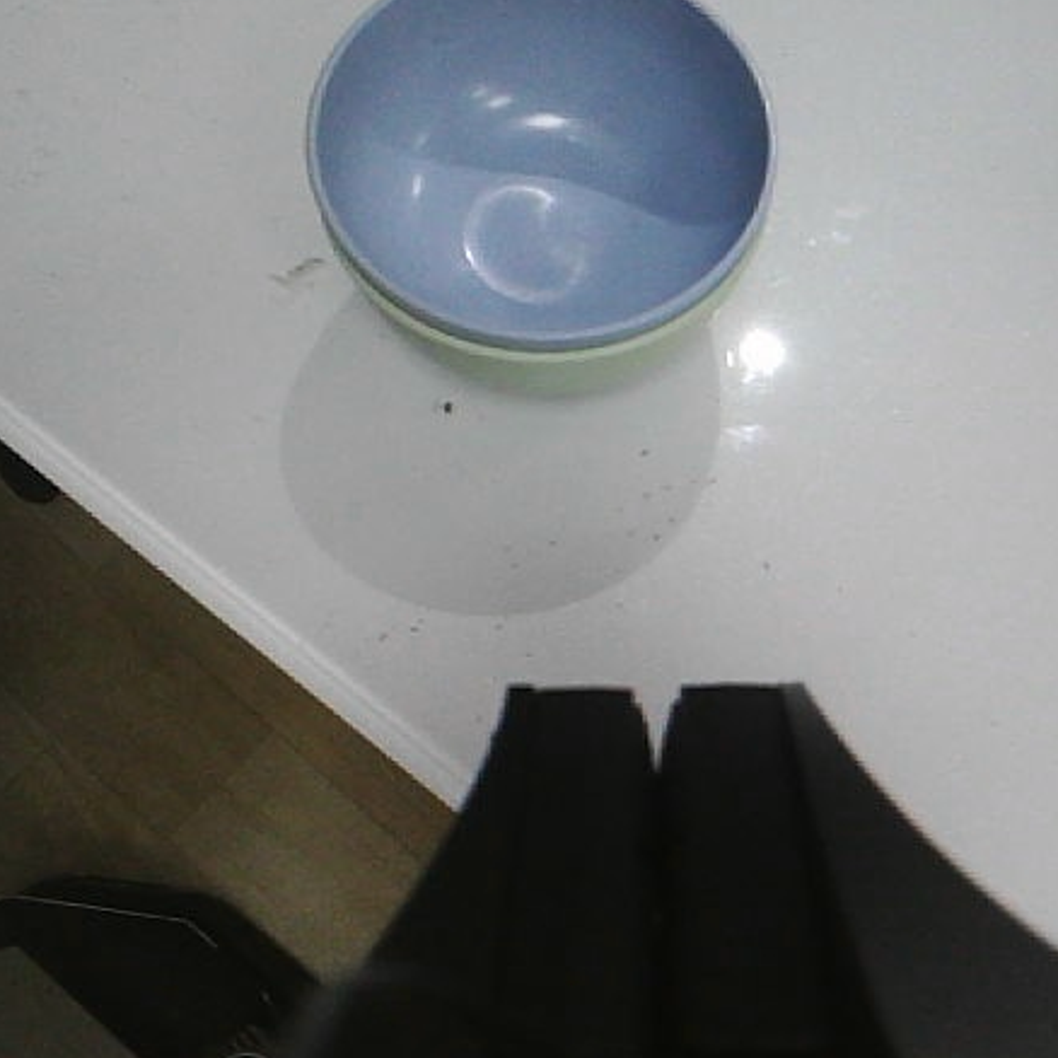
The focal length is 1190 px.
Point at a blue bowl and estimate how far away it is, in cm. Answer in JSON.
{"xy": [542, 131], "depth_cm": 39.9}
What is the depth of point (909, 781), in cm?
33.5
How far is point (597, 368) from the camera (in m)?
0.339
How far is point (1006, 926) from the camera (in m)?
0.081
